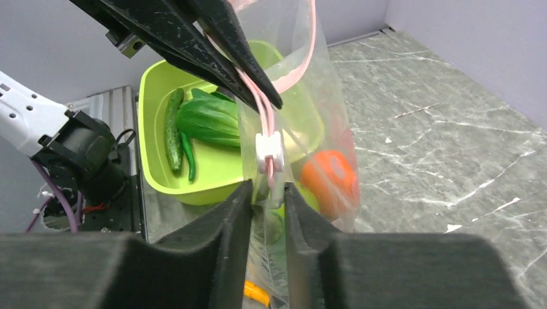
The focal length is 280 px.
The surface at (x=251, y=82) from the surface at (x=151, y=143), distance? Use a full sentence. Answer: Between the surface at (x=251, y=82) and the surface at (x=151, y=143), the distance is 14.3 inches.
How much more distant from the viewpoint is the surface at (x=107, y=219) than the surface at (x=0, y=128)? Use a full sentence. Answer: The surface at (x=107, y=219) is farther from the camera than the surface at (x=0, y=128) by 4.3 inches.
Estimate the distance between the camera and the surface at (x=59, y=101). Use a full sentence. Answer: The depth of the surface at (x=59, y=101) is 24.7 inches.
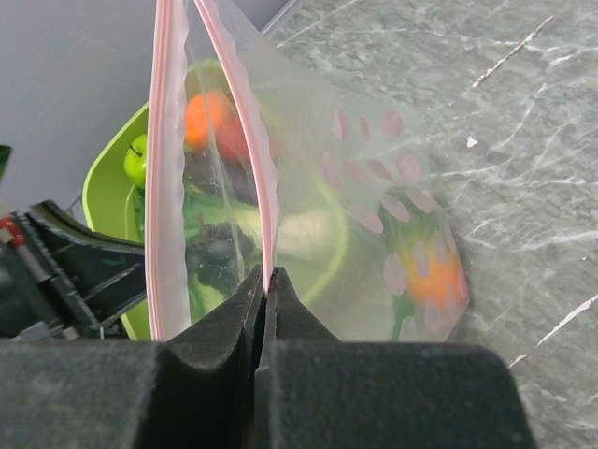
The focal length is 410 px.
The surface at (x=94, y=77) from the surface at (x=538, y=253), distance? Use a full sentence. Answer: Between the surface at (x=94, y=77) and the surface at (x=538, y=253), the distance is 22.8 inches.
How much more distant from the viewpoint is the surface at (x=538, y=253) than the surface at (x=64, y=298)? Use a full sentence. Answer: The surface at (x=538, y=253) is farther from the camera than the surface at (x=64, y=298) by 4.2 inches.
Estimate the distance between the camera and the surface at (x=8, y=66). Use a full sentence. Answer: The depth of the surface at (x=8, y=66) is 18.7 inches.
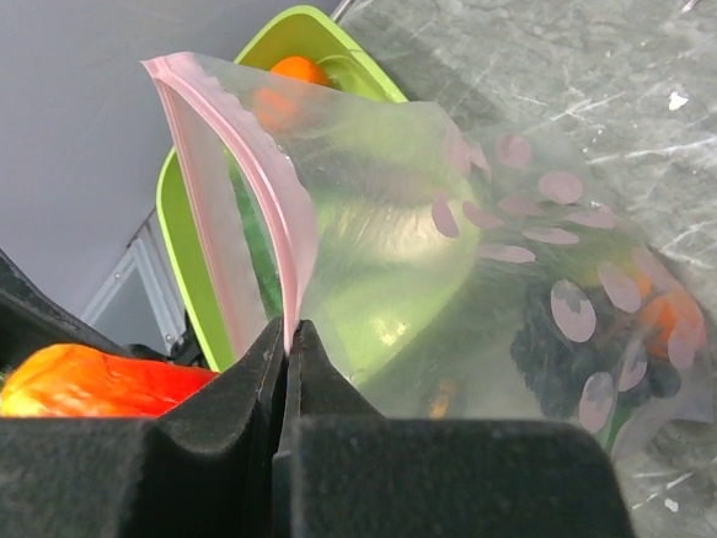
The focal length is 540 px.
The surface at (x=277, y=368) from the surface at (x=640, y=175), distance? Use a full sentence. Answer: Between the surface at (x=277, y=368) and the surface at (x=640, y=175), the distance is 14.1 inches.
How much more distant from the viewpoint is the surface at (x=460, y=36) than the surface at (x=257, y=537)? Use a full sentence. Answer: The surface at (x=460, y=36) is farther from the camera than the surface at (x=257, y=537) by 16.6 inches.
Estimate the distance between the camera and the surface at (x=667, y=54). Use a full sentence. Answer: The depth of the surface at (x=667, y=54) is 15.2 inches.
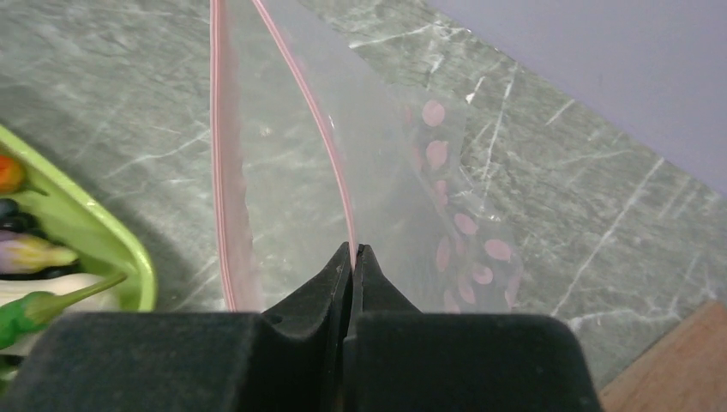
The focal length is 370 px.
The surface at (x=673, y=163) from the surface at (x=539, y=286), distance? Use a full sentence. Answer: Between the surface at (x=673, y=163) and the surface at (x=539, y=286), the distance is 11.2 inches.
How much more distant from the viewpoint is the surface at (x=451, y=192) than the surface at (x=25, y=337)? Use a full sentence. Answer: The surface at (x=451, y=192) is farther from the camera than the surface at (x=25, y=337) by 8.0 inches.
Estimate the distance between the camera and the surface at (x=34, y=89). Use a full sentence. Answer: The depth of the surface at (x=34, y=89) is 14.5 inches.
